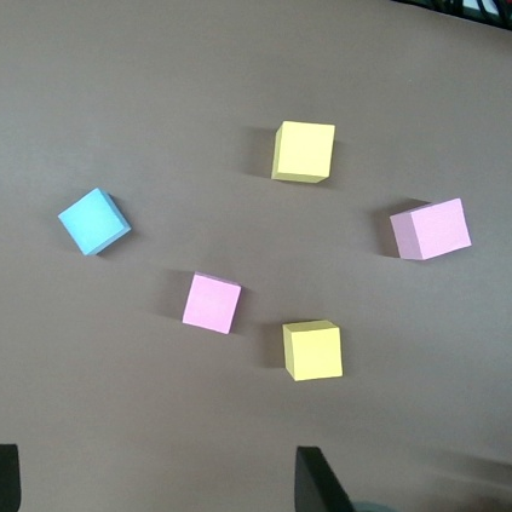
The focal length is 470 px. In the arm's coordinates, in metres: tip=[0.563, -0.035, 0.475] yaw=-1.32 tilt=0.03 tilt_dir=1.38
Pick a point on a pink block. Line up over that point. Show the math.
Pink block: at (213, 297)
Where the gripper would land: (188, 319)
Gap right in the picture ~ 0.032 m
Gap up in the picture ~ 0.028 m
Picture right, in the arm's axes = (cos(yaw), sin(yaw)) = (cos(-1.32), sin(-1.32)) = (0.248, -0.969)
Picture up, in the arm's axes = (-sin(yaw), cos(yaw)) = (0.969, 0.248)
Move = gap right * picture right + gap up * picture up = 0.032 * (0.248, -0.969) + 0.028 * (0.969, 0.248) = (0.035, -0.024) m
New position = tip + move = (0.563, -0.035) + (0.035, -0.024) = (0.598, -0.059) m
Length of the move = sqrt(0.035**2 + (-0.024)**2) = 0.042 m
Lined up before moving (within 0.02 m)? 0.042 >= 0.02, so no
